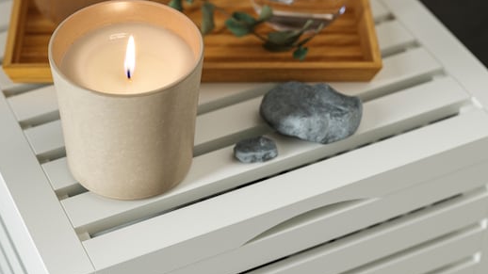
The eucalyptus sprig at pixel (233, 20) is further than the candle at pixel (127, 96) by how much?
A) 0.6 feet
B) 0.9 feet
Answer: A
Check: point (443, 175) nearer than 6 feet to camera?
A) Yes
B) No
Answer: A
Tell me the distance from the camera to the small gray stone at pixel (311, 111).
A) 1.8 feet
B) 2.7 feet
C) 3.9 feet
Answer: C
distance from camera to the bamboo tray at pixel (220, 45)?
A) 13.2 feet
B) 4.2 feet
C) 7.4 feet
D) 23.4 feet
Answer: B
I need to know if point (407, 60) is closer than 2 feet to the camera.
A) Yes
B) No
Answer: B
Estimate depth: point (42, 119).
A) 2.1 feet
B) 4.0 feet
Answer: B
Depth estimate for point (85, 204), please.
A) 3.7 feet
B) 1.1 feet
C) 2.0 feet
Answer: A
